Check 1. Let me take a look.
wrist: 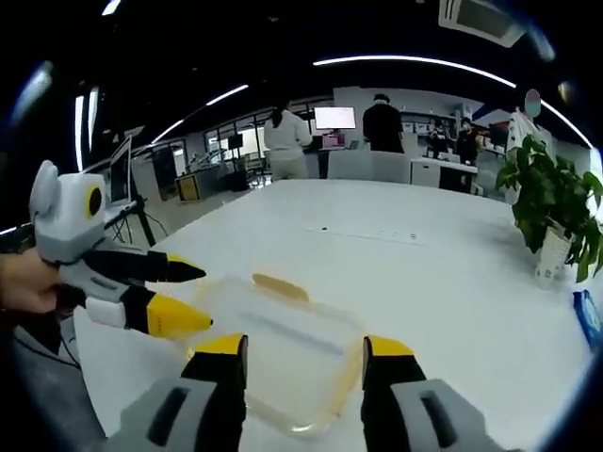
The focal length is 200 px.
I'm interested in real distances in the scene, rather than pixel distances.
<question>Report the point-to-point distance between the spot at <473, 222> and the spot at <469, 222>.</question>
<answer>A string stretched from the spot at <473, 222> to the spot at <469, 222> would measure 2.0 centimeters.</answer>
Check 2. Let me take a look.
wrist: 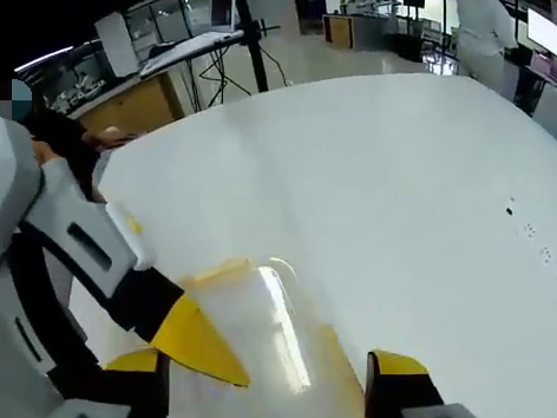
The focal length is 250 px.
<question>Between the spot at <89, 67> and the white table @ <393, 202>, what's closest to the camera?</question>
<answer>Of the spot at <89, 67> and the white table @ <393, 202>, the camera is closer to the white table @ <393, 202>.</answer>
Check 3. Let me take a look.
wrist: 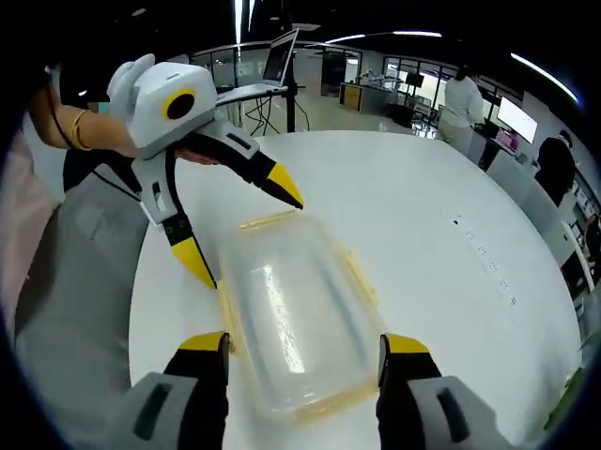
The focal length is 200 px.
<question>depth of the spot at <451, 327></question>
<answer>The depth of the spot at <451, 327> is 18.5 centimeters.</answer>
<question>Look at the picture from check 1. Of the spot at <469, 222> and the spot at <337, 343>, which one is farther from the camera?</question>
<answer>Of the pair the spot at <337, 343> and the spot at <469, 222>, the one farther out is the spot at <469, 222>.</answer>
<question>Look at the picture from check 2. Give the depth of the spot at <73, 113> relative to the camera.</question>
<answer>The spot at <73, 113> is at a depth of 118.0 centimeters.</answer>
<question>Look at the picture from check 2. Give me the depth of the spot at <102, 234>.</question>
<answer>Seen from the camera, the spot at <102, 234> lies at a depth of 7.5 centimeters.</answer>
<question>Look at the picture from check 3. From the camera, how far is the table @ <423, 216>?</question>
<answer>From the lens, the table @ <423, 216> is about 32.3 centimeters away.</answer>
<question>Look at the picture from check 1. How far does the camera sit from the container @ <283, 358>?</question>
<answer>Along the camera's viewing axis, the container @ <283, 358> is 19.4 centimeters out.</answer>
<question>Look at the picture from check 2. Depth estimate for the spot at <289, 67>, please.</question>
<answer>The distance from the camera to the spot at <289, 67> is 286.7 centimeters.</answer>
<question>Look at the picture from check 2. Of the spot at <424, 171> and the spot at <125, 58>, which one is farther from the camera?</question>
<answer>Given the spot at <125, 58> and the spot at <424, 171>, the farther one from the lens is the spot at <125, 58>.</answer>
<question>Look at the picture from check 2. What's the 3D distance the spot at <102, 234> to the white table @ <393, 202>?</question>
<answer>From the spot at <102, 234> to the white table @ <393, 202> it is 26.8 centimeters.</answer>
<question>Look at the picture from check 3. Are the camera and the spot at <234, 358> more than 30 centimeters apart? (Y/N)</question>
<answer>N</answer>
